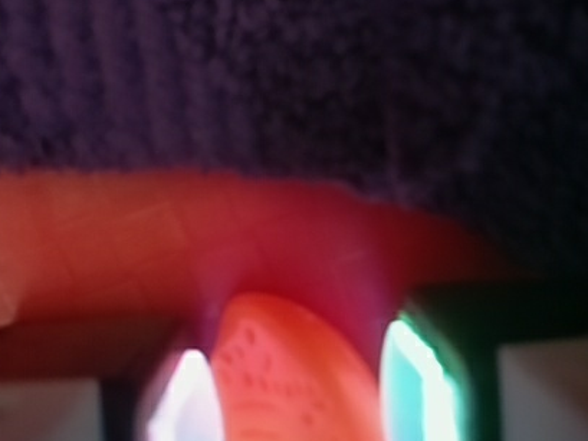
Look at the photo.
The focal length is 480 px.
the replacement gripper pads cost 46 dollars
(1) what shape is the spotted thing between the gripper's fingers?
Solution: it has a rounded top and gets wider lower down.
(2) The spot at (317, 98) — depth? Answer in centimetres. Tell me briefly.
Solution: Roughly 5.7 cm.
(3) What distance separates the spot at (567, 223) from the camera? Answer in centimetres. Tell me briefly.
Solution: I'd say 6.0 cm.
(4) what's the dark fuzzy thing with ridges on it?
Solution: a towel or thick cloth
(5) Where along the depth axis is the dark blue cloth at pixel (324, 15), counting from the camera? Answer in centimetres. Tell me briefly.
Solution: 5.5 cm or so.
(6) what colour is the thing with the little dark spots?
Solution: orangey red
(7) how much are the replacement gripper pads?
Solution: 46 dollars
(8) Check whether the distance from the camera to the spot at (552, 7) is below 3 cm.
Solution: Nope
